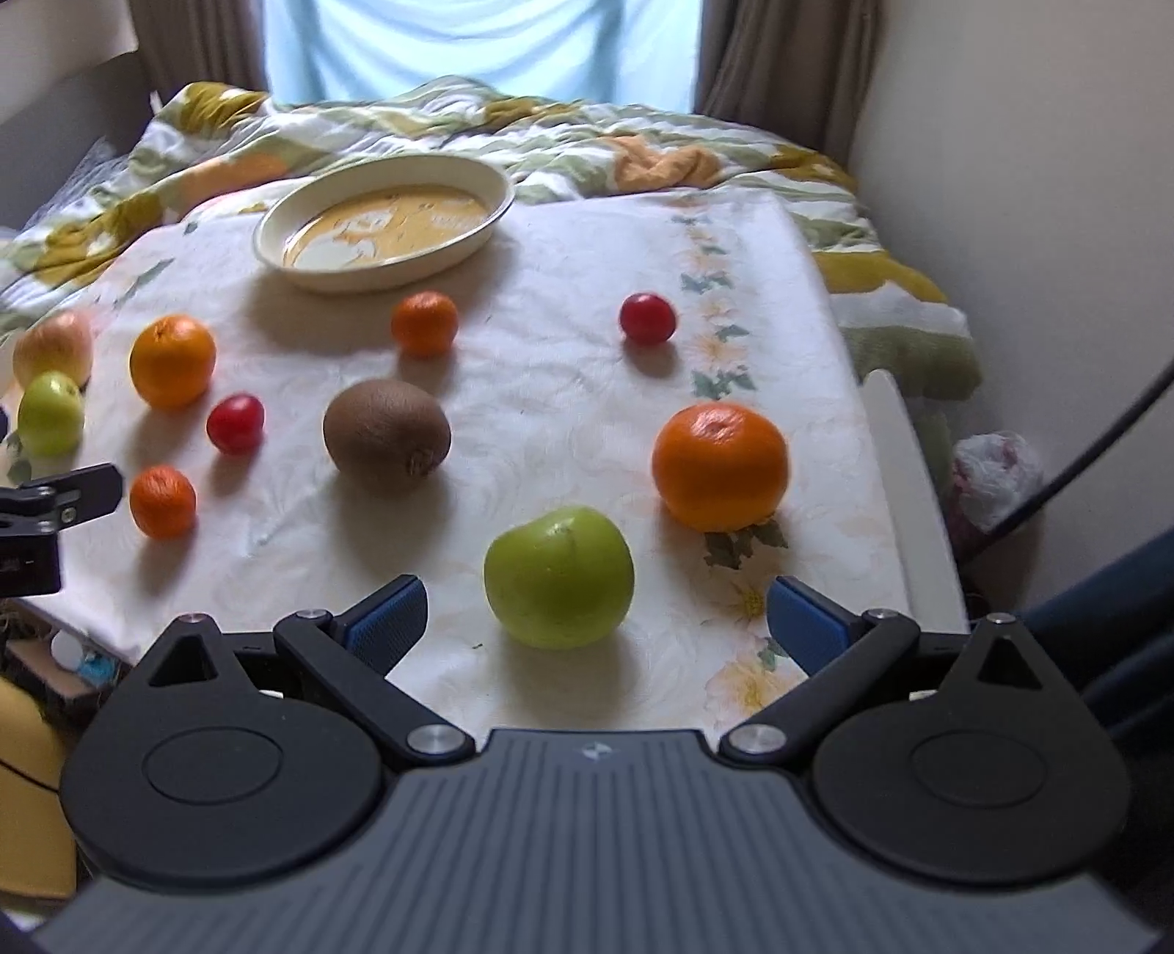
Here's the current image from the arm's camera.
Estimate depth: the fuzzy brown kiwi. 206 mm
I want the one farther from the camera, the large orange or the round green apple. the large orange
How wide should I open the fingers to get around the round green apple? 50 mm
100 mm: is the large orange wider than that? no
